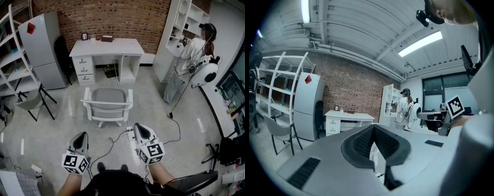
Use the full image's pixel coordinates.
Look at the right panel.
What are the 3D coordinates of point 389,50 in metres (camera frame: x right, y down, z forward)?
(0.493, -1.364, 1.373)

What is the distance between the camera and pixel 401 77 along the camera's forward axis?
2403 millimetres

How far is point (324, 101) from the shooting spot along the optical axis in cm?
140.3

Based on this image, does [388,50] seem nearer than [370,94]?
Yes

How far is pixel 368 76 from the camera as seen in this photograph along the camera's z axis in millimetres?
2090

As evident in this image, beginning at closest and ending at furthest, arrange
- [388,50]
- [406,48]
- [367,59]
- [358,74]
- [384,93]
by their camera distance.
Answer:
[406,48] → [388,50] → [367,59] → [358,74] → [384,93]

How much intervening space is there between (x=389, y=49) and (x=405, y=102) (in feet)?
4.96

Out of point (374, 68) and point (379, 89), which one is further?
point (379, 89)

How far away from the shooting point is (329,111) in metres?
1.35

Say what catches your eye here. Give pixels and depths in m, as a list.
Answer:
- desk (349, 114): 1.448 m

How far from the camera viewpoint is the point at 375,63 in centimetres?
178.3

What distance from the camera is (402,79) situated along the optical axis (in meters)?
2.60

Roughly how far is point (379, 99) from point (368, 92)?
1.683 feet

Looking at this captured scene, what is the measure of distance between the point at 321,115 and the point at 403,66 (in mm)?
3388

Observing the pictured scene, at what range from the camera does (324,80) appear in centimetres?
139.6

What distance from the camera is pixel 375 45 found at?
145.9 cm

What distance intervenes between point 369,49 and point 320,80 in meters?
1.76

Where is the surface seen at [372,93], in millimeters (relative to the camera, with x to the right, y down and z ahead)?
(20, -120, 2167)
